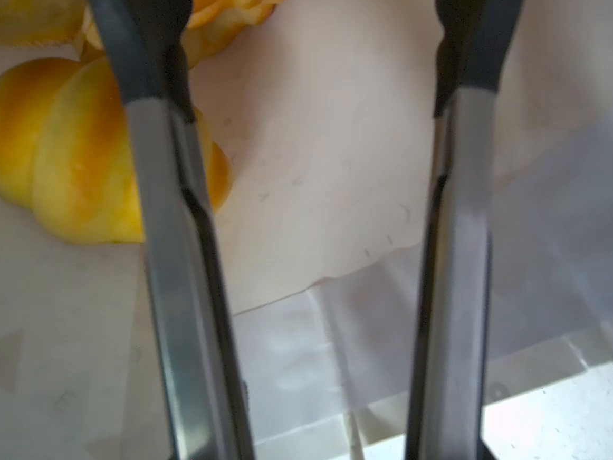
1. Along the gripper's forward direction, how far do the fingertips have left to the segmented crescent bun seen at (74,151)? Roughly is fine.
Around 0.07 metres forward.
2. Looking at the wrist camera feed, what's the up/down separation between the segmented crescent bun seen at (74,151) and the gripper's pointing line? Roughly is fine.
The segmented crescent bun seen at (74,151) is 0.04 metres up.
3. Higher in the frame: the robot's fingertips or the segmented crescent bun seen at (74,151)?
In the frame, the segmented crescent bun seen at (74,151) appears higher than the robot's fingertips.
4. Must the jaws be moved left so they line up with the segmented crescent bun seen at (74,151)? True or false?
true
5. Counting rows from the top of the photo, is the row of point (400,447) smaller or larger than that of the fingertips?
The row number is larger for point (400,447).
